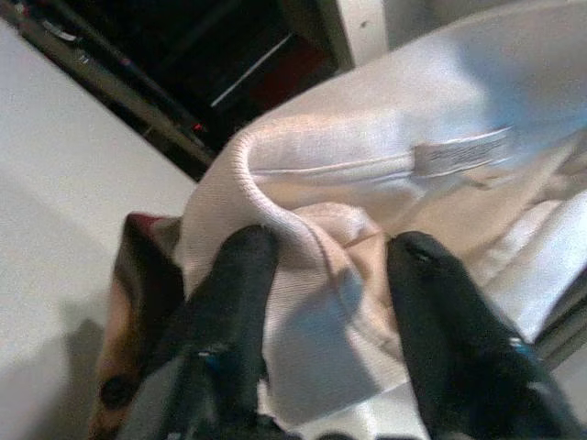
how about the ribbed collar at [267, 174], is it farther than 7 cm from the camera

Yes.

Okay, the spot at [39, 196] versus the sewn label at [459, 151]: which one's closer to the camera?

The sewn label at [459, 151].

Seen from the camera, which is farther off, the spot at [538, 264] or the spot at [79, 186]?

The spot at [79, 186].

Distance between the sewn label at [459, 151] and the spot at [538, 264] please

~4.4 cm.

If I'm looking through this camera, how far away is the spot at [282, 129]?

~10.0 cm.

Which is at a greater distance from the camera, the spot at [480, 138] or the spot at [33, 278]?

The spot at [33, 278].

